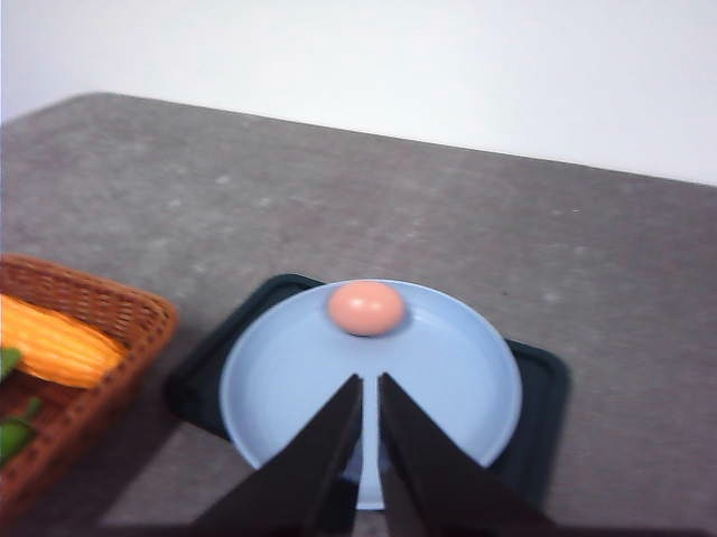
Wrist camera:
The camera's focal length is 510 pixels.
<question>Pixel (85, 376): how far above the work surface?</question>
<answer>Approximately 3.8 cm.</answer>
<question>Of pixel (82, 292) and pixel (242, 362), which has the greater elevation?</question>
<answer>Pixel (82, 292).</answer>
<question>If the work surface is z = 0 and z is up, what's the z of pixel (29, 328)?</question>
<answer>Approximately 5.5 cm.</answer>
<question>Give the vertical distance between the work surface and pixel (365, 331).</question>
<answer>Approximately 2.4 cm.</answer>
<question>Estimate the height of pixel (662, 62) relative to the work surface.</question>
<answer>Approximately 13.4 cm.</answer>
